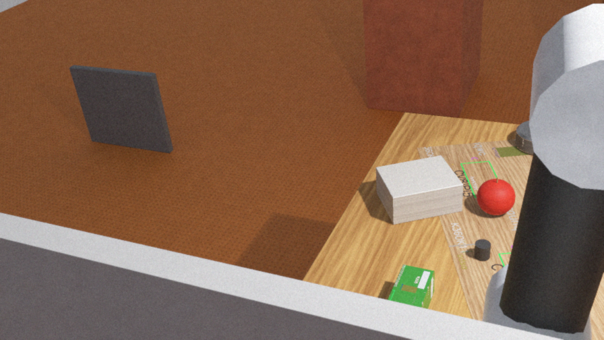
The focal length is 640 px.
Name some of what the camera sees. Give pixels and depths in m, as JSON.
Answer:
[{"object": "box", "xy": [418, 189], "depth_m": 1.031}, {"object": "cap", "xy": [482, 249], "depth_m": 0.942}]

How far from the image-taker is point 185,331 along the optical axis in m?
0.351

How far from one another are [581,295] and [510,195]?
494mm

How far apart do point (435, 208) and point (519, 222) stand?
0.501m

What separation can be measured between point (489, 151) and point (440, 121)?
0.150 m

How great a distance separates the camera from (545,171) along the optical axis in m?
0.493

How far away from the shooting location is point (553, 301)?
540mm

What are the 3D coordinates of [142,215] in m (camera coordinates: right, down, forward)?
(-0.650, 0.186, 2.601)

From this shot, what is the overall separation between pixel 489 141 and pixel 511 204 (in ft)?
0.827

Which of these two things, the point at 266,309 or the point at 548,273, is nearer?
the point at 266,309

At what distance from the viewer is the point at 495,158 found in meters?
1.188

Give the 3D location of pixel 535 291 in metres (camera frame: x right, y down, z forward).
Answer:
(0.199, 0.104, 0.544)

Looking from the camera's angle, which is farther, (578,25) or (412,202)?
(412,202)

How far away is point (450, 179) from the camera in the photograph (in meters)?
1.047

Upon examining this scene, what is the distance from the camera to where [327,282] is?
0.948 m

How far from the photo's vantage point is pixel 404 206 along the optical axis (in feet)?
3.387

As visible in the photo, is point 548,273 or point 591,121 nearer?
point 591,121

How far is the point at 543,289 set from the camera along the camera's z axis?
537mm
